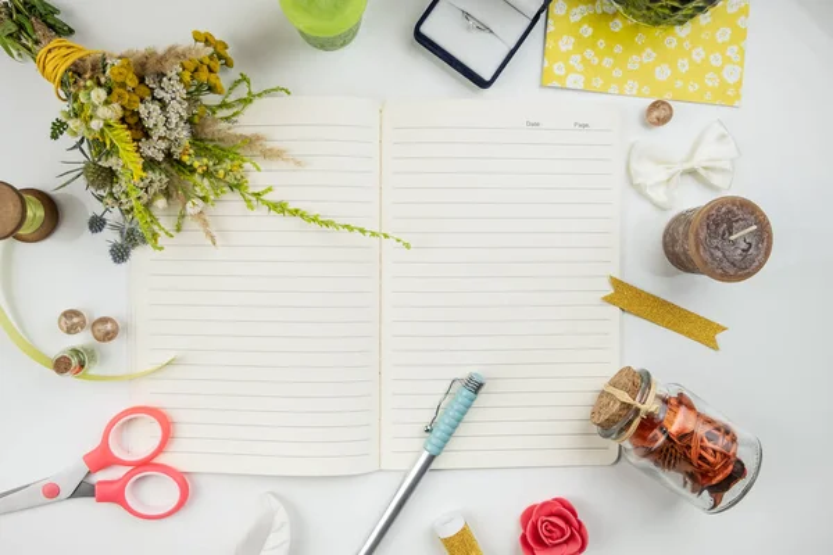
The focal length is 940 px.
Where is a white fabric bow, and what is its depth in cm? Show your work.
Position in the image: (697, 163)
Edge pixels: (630, 179), (739, 150)
Size in pixels = sqrt((739 - 630)^2 + (179 - 150)^2) = 113 px
Actual size: about 5.8 cm
Depth = focal length * actual size / size in pixels = 940 * 5.8 / 113 = 48.2 cm
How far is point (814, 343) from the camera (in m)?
0.499
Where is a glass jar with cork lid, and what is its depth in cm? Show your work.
Position in the image: (678, 440)
Edge pixels: (603, 389), (750, 487)
Size in pixels = sqrt((750 - 603)^2 + (487 - 389)^2) = 177 px
Actual size: about 8.7 cm
Depth = focal length * actual size / size in pixels = 940 * 8.7 / 177 = 46.2 cm
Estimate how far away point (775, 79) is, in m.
0.496
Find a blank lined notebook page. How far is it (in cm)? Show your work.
Position in the image: (275, 310)
Edge pixels: (236, 471), (322, 101)
Size in pixels = sqrt((322 - 236)^2 + (471 - 101)^2) = 380 px
Actual size: about 19.6 cm
Depth = focal length * actual size / size in pixels = 940 * 19.6 / 380 = 48.5 cm
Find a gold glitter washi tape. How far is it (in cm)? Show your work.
Position in the image: (664, 314)
Edge pixels: (611, 285), (717, 337)
Size in pixels = sqrt((717 - 611)^2 + (337 - 285)^2) = 118 px
Actual size: about 6.2 cm
Depth = focal length * actual size / size in pixels = 940 * 6.2 / 118 = 49.4 cm
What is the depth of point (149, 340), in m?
0.485
